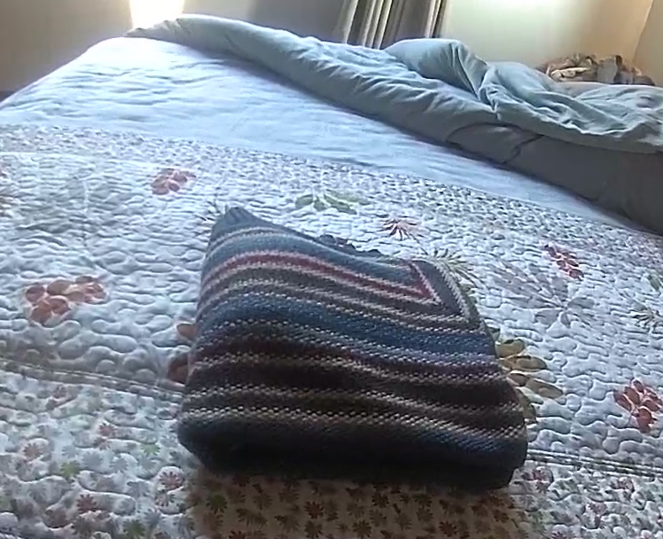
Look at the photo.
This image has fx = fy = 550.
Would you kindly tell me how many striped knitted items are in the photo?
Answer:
There is one striped knitted item.
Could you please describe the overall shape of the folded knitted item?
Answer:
Roughly rectangular
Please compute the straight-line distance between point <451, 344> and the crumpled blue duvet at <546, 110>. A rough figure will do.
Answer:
0.98 m.
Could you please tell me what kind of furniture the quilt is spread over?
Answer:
The quilt is spread over a bed.
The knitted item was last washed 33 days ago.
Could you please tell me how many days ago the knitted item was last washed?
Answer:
The knitted item was last washed 33 days ago.
